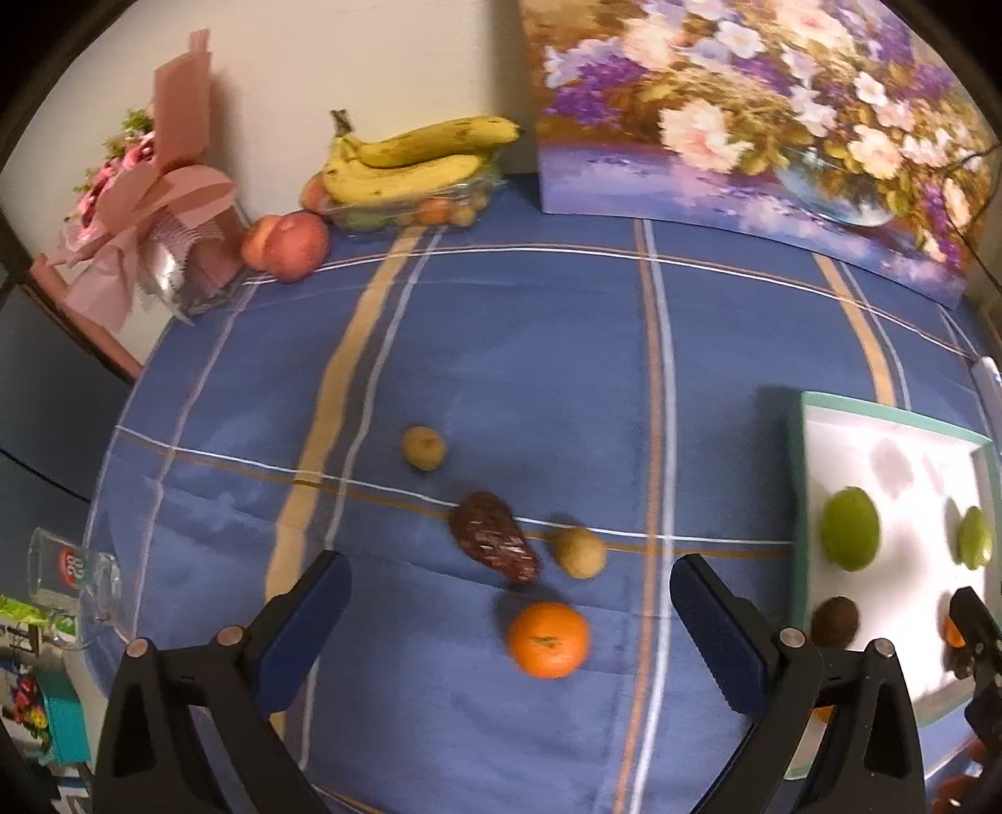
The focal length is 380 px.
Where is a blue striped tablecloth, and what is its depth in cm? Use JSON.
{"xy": [501, 350], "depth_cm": 26.2}
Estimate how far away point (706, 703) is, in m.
0.152
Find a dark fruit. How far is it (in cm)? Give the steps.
Position in the image: (494, 538)
Endpoints: (466, 497), (519, 584)
Size in pixels = sqrt((519 - 466)^2 + (584 - 497)^2) = 102 px
Real size: about 5.3 cm
Distance = focal length * real size / size in pixels = 380 * 5.3 / 102 = 19.7 cm
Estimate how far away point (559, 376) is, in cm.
24.7
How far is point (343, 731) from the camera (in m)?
0.168
